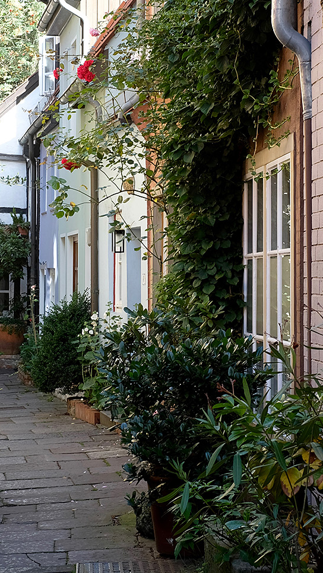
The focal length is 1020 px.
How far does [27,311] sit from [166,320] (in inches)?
751

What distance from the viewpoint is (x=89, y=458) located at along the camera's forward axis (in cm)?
1045

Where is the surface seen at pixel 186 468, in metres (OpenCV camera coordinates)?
(0.15, 1.10, 6.32)

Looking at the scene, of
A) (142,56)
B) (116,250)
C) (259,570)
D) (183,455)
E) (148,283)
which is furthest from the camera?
(116,250)

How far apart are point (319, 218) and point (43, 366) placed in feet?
39.4

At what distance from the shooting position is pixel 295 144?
20.0 feet

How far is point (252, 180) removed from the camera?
7706 millimetres

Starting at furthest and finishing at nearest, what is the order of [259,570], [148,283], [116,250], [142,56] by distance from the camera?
1. [116,250]
2. [148,283]
3. [142,56]
4. [259,570]

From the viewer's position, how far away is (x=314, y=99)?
566 centimetres

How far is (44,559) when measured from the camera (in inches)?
259

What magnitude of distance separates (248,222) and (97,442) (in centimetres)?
449

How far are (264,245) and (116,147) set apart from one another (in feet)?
10.0

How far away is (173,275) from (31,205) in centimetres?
1907

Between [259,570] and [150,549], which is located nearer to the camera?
[259,570]

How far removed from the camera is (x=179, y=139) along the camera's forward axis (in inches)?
309

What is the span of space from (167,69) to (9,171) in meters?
21.9

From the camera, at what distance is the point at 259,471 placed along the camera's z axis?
4.38 meters

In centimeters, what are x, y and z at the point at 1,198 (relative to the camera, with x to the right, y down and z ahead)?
(-458, -252, 2911)

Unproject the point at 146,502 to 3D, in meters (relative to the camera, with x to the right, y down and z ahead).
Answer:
(-0.10, 1.44, 6.96)

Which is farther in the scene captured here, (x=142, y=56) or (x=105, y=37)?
(x=105, y=37)

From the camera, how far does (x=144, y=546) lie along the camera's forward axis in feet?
22.3

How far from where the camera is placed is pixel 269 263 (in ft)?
23.4

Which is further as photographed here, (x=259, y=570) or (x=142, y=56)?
(x=142, y=56)
